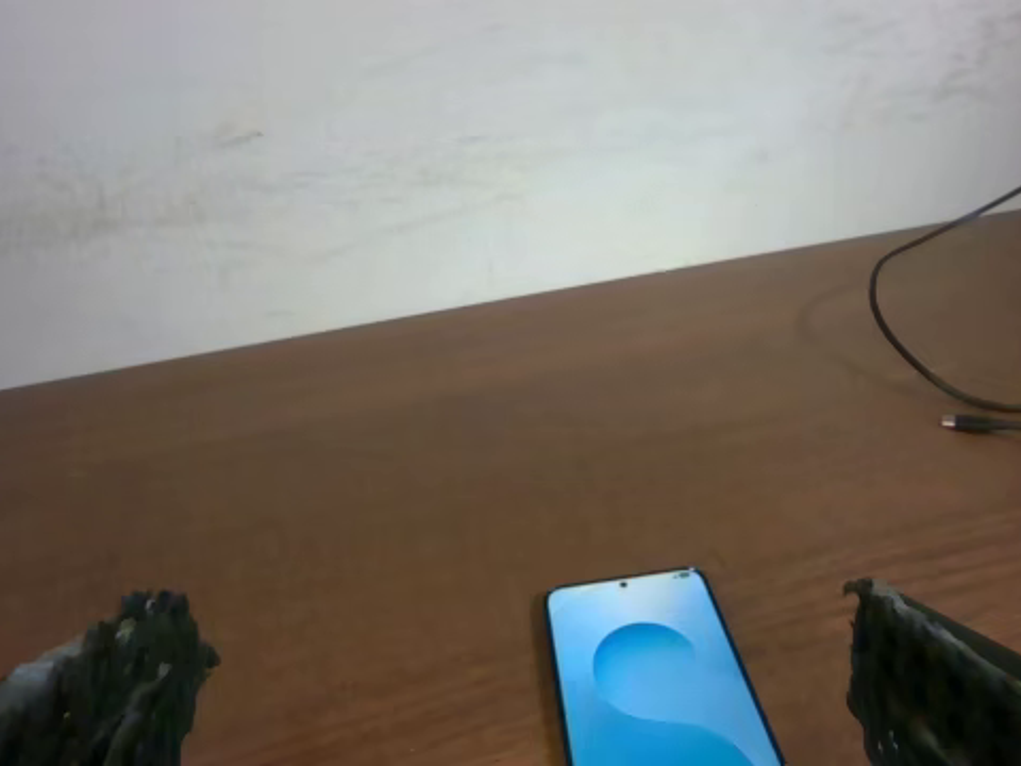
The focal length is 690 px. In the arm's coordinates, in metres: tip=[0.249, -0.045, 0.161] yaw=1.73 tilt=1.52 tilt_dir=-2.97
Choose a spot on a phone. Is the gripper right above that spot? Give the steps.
Phone: pixel (660, 709)
Spot straight below the gripper: below the image
Offset right in the image: about 0.038 m
Offset up in the image: about 0.105 m
Image right, in the arm's axes = (cos(yaw), sin(yaw)) = (cos(1.73), sin(1.73)) = (-0.159, 0.987)
Image up, in the arm's axes = (-sin(yaw), cos(yaw)) = (-0.987, -0.159)
Move = offset right * image right + offset up * image up = 0.038 * (-0.159, 0.987) + 0.105 * (-0.987, -0.159) = (-0.110, 0.021) m
Target = tip + move = (0.249, -0.045) + (-0.110, 0.021) = (0.139, -0.024) m
Distance to move = sqrt((-0.110)^2 + 0.021^2) = 0.112 m
Lined up (within 0.02 m)? 0.112 >= 0.02, so no
